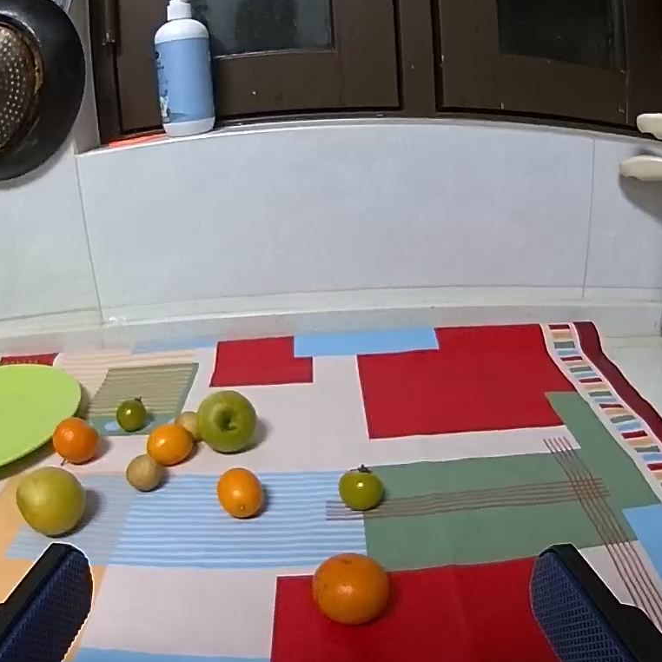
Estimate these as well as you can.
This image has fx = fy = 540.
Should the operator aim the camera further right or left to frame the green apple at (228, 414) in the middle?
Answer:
left
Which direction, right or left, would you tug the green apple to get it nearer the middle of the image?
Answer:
right
